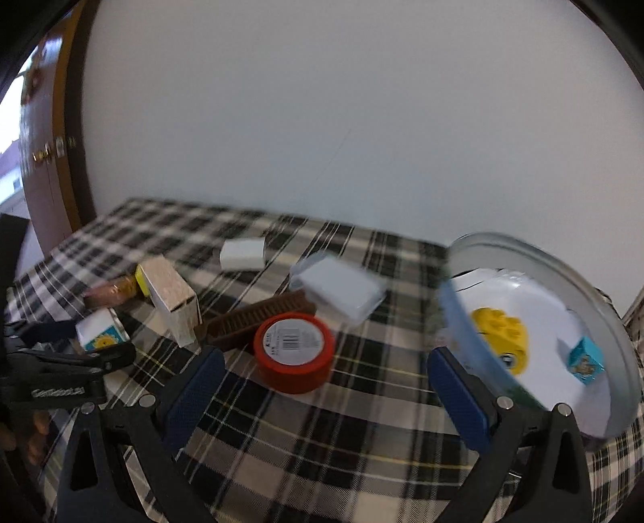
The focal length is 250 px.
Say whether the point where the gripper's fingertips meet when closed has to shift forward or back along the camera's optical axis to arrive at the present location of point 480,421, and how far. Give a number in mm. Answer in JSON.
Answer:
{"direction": "back", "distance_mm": 72}

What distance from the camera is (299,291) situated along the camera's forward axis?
21.7 centimetres

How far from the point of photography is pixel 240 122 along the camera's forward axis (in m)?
0.316

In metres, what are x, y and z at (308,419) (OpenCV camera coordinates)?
(-0.010, 0.091, 0.140)

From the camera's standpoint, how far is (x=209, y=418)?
13.0 cm

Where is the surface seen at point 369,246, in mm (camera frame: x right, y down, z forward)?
(59, -40, 318)

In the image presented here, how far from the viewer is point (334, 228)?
1.158 ft

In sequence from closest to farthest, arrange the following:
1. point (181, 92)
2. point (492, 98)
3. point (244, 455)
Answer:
point (244, 455) < point (492, 98) < point (181, 92)

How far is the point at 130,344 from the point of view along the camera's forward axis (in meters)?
0.136

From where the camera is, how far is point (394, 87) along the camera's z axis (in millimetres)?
239

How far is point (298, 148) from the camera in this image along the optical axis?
1.063ft

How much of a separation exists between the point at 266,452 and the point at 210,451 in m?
0.036

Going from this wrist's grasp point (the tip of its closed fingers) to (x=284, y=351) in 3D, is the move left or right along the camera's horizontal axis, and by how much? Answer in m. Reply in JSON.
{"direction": "left", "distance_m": 0.027}

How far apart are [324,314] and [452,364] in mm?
142

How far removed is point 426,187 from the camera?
307 mm

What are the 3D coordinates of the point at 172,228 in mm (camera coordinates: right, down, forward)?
(-238, -78, 331)

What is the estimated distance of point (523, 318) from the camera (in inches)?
8.41

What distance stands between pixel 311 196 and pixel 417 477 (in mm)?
363

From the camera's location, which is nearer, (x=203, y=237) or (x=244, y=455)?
(x=244, y=455)

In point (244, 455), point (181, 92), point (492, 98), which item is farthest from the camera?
point (181, 92)

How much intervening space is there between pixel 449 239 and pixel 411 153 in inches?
5.50

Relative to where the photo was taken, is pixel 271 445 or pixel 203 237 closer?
pixel 271 445

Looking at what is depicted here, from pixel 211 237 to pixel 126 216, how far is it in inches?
10.14

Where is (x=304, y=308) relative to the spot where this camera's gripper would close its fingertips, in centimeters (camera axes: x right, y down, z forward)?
(-1.7, -1.1, 7.2)

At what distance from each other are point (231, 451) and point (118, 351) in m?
0.102

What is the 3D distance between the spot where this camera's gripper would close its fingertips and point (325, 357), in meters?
0.028

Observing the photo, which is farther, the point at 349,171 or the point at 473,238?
the point at 349,171
